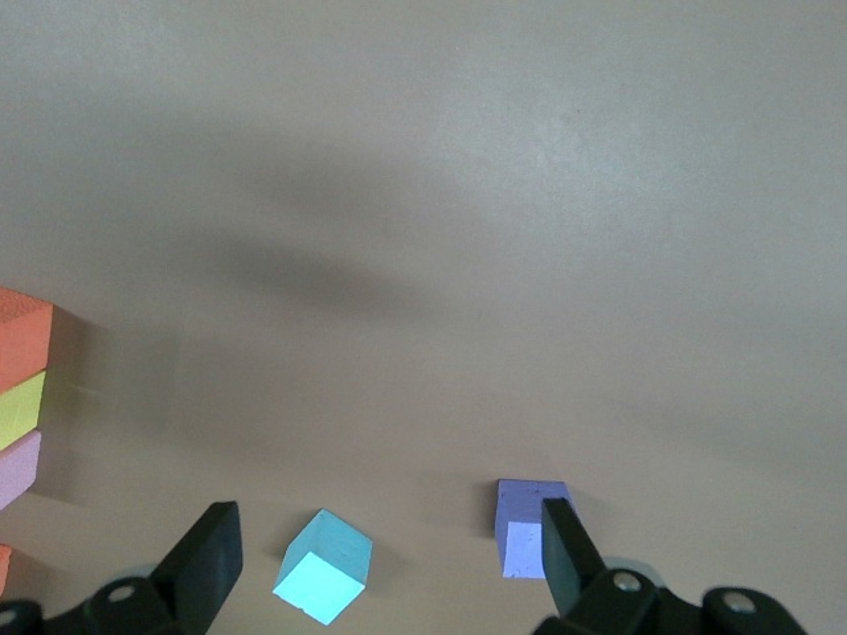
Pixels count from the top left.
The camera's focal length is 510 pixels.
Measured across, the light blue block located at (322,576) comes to 7.8 cm.
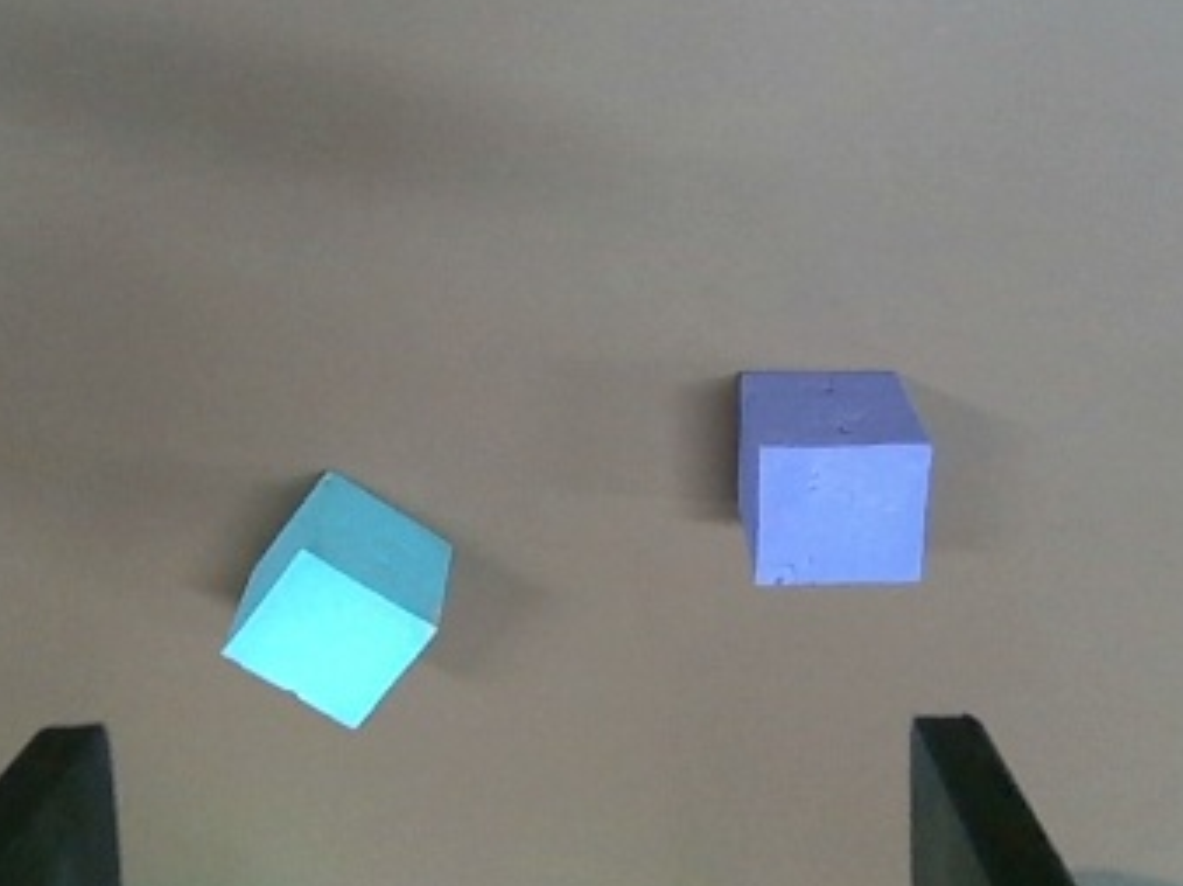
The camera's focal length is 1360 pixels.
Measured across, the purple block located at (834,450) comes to 6.8 cm.
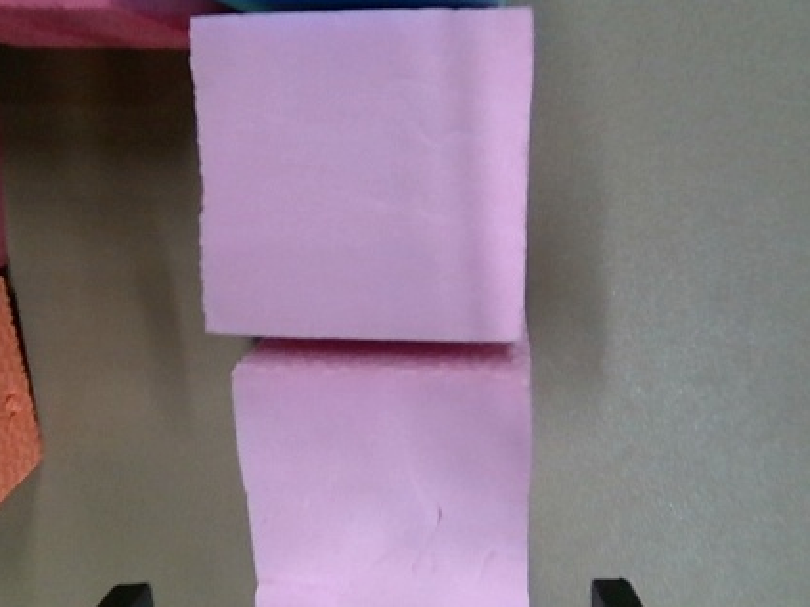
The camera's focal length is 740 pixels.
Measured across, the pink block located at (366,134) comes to 5.9 cm.
